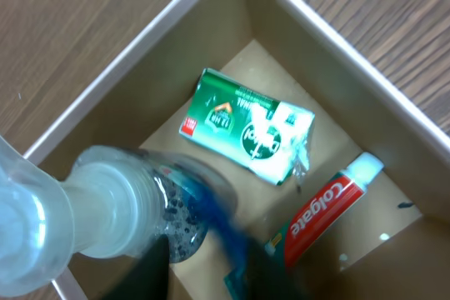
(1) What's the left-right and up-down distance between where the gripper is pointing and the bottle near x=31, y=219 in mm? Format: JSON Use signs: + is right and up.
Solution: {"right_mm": -48, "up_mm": 23}
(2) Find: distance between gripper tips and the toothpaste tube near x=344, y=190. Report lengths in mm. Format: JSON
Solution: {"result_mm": 121}
